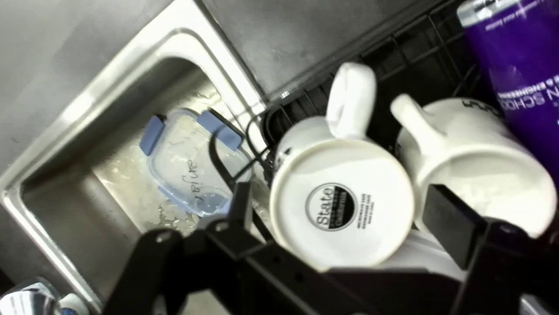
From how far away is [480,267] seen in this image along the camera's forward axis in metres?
0.087

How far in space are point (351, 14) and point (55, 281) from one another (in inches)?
27.26

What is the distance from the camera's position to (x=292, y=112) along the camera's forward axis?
0.298 m

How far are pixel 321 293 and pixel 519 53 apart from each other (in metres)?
0.198

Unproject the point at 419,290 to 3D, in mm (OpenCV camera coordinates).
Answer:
(38, 36, 87)

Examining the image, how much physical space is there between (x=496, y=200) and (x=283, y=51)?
230 millimetres

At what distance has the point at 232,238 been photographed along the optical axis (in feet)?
0.350

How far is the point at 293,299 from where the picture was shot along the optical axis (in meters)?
0.076

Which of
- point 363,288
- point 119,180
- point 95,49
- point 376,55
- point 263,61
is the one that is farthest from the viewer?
point 119,180

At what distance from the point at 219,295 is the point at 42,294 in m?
0.333

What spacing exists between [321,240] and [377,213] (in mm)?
38

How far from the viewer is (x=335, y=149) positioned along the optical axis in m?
0.182

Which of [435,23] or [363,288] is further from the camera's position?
[435,23]

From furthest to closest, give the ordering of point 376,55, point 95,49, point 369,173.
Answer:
point 95,49
point 376,55
point 369,173

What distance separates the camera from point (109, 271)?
2.062 ft

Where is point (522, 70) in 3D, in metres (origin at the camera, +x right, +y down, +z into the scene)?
(0.145, -0.052, 0.191)

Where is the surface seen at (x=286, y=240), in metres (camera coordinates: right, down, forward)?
(0.004, 0.051, 0.197)

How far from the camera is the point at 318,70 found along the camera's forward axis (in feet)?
1.061

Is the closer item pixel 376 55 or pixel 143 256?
pixel 143 256

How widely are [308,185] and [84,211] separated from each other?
0.612 metres

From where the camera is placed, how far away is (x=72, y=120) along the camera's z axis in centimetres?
44.5

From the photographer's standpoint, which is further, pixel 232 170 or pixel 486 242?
pixel 232 170

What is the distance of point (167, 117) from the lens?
0.543 meters
